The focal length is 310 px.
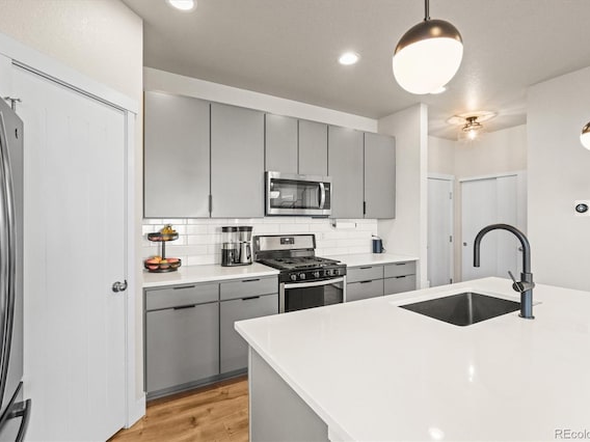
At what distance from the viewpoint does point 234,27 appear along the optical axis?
221cm

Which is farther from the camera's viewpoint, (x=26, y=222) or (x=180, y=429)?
(x=180, y=429)

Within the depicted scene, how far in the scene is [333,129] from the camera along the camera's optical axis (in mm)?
3473

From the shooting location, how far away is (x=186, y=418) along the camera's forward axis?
81.3 inches

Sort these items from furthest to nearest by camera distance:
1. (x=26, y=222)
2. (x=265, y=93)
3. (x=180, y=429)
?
(x=265, y=93) → (x=180, y=429) → (x=26, y=222)

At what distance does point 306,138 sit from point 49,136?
2288 millimetres

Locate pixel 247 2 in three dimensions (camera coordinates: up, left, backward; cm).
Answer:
(139, 30, -196)

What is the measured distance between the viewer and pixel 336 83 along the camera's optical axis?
3134 millimetres

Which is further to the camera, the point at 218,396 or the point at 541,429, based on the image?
the point at 218,396

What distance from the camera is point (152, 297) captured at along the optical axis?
2186mm

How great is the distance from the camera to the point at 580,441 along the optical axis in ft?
2.08

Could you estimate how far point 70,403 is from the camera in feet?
5.19

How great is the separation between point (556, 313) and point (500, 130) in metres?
4.10

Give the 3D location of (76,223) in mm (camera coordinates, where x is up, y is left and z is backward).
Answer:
(-14, 1143, -1589)

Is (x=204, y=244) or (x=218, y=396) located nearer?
(x=218, y=396)

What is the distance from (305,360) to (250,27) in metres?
2.24

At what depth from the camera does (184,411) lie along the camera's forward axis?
2.14 m

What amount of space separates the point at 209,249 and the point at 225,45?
1787 mm

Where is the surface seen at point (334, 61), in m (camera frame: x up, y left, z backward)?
(1.39, -0.35, -2.71)

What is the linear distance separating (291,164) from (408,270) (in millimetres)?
1829

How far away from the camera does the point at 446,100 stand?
353cm

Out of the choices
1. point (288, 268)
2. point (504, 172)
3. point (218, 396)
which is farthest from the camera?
point (504, 172)

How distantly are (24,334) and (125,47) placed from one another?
5.65 feet
